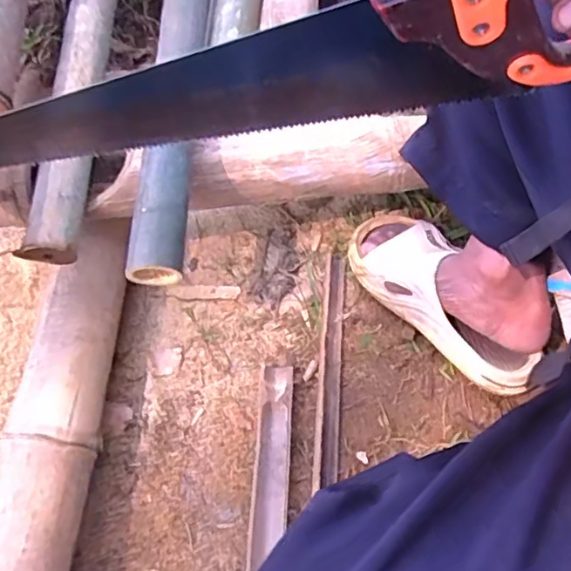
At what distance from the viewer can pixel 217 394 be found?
2.227ft

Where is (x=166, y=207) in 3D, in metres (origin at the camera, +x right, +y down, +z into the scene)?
(-0.108, -0.076, 0.539)

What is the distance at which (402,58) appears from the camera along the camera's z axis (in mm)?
337

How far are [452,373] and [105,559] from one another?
1.349 feet

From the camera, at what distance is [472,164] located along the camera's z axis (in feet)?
1.820

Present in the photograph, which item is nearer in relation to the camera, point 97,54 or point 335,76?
point 335,76

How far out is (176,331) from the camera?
70.7 cm

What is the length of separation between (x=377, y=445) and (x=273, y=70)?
0.446 metres

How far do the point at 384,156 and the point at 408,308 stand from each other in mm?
178

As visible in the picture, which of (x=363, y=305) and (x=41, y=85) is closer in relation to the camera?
(x=363, y=305)

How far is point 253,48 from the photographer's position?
1.064ft

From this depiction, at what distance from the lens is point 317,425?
0.645 meters

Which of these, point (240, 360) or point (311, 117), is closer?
point (311, 117)

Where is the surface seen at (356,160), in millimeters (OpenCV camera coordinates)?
(85, -147, 642)

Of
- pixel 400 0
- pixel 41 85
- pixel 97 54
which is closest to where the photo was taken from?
pixel 400 0

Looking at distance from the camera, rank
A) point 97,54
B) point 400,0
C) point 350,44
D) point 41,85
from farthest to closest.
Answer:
point 41,85 > point 97,54 > point 350,44 > point 400,0

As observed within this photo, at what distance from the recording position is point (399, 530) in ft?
0.900

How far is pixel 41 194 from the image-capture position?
0.617m

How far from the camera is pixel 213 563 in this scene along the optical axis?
623 millimetres

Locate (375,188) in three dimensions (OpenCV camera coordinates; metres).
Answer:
(0.111, -0.120, 0.672)

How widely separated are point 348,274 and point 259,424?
206mm

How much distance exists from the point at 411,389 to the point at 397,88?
0.404 m

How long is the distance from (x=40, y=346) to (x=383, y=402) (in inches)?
14.73
